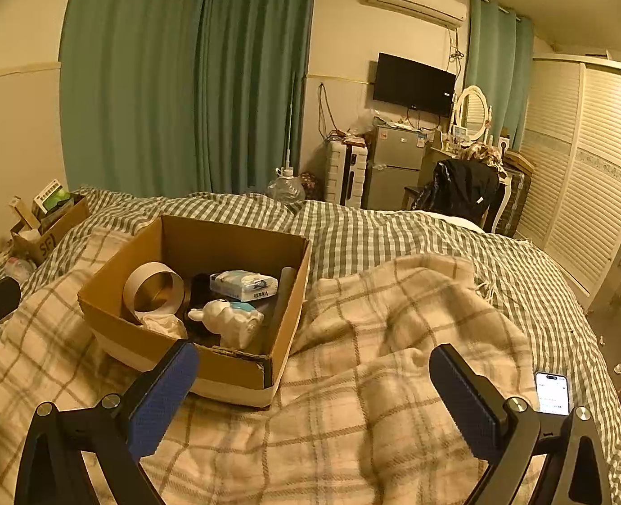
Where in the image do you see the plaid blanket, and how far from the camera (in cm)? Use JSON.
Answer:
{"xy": [361, 434], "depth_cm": 19.8}

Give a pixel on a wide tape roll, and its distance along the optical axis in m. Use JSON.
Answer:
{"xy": [154, 292], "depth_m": 0.361}

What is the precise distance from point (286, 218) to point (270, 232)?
0.278m

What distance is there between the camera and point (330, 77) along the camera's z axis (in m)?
1.997

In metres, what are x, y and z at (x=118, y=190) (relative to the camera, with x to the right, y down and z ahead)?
(-0.964, -0.320, 1.125)

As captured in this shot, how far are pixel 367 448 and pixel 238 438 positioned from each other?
0.400 feet

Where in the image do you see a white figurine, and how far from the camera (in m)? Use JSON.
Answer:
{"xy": [230, 321], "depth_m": 0.261}

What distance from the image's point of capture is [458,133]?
206.0 cm

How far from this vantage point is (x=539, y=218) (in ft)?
6.373

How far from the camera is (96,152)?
2.957ft

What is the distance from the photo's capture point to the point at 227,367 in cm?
20.5

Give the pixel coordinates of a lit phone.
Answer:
(553, 393)

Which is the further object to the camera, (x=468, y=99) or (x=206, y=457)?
(x=468, y=99)

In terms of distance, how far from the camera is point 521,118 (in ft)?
6.576

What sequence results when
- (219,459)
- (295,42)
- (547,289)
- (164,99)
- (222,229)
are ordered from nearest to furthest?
(219,459) < (222,229) < (547,289) < (164,99) < (295,42)

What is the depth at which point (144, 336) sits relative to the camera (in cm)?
20.1

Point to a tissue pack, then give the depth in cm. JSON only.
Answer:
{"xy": [244, 285], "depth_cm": 28.6}

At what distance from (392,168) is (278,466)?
210.2 centimetres

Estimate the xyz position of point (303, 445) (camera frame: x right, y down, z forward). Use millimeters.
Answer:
(-7, 161, 191)

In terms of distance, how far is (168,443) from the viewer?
7.96 inches

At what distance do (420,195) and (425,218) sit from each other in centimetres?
100.4

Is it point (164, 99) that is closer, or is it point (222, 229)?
point (222, 229)
